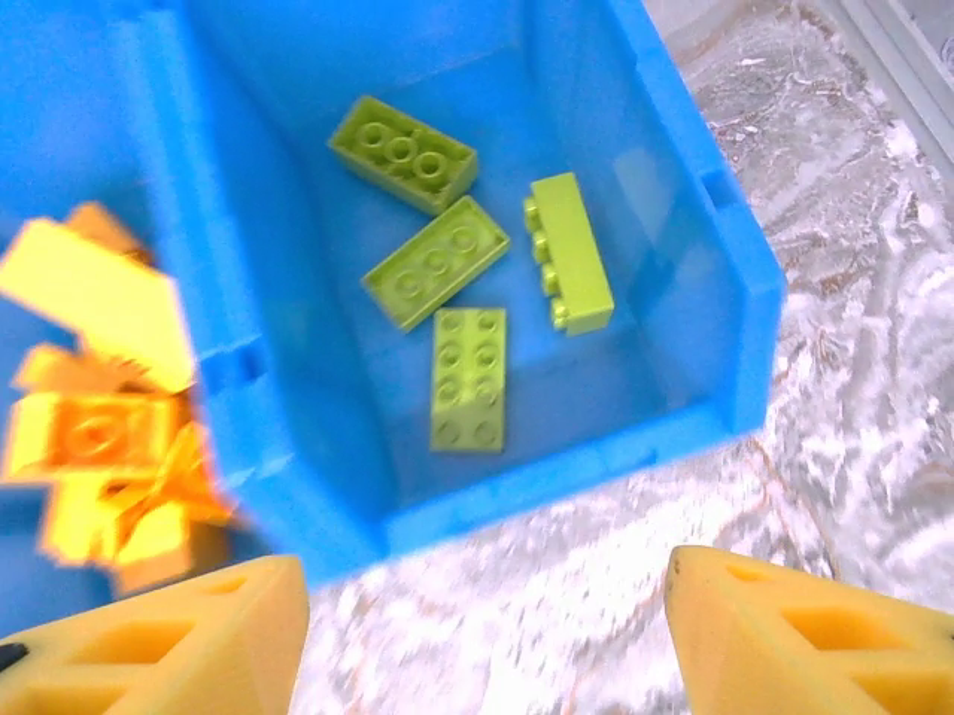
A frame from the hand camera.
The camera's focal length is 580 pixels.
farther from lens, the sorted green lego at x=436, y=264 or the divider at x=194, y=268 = sorted green lego
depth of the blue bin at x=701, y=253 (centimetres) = 17.7
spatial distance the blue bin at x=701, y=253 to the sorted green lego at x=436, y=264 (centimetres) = 12.9
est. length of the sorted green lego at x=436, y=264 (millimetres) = 64
